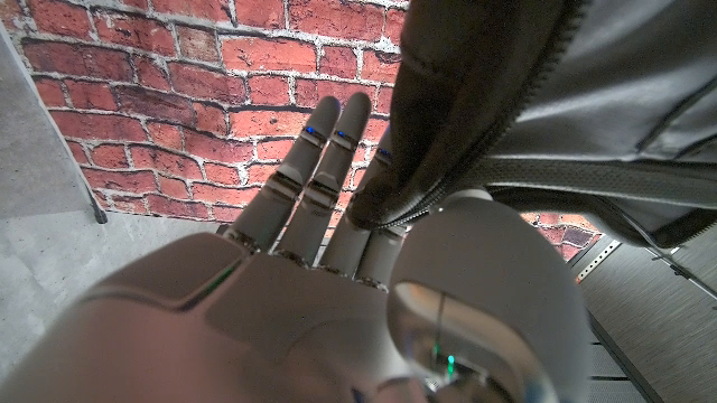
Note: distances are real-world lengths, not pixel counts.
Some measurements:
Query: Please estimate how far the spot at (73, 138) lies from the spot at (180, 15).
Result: 43.6 centimeters.
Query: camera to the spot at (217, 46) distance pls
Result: 49.2 centimeters.
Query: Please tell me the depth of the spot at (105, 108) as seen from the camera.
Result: 59.8 centimeters.
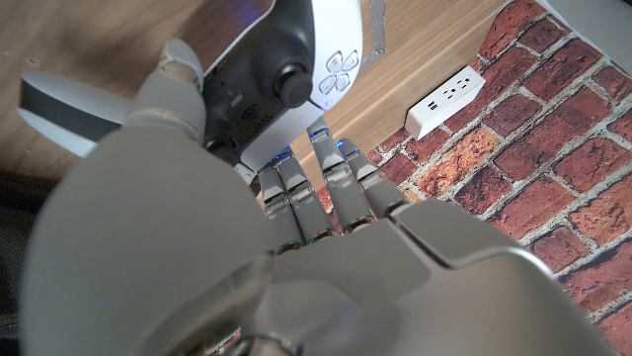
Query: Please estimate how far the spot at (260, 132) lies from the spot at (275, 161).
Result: 2.3 centimeters.
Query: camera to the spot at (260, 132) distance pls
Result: 12.1 centimeters.
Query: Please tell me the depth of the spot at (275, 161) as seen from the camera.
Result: 13.9 centimeters.
